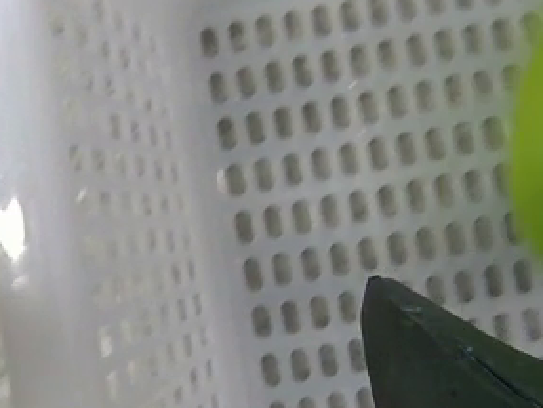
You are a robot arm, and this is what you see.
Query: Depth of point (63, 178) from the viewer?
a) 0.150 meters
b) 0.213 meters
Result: a) 0.150 meters
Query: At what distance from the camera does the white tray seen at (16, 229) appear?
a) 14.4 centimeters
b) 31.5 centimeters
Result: a) 14.4 centimeters
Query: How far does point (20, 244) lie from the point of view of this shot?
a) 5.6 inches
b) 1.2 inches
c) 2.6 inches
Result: a) 5.6 inches
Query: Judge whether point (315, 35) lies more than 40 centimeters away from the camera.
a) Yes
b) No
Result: b) No
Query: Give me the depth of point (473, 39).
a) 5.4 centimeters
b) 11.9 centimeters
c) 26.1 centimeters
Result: c) 26.1 centimeters
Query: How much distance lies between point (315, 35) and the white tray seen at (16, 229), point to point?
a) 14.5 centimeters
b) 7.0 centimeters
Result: a) 14.5 centimeters
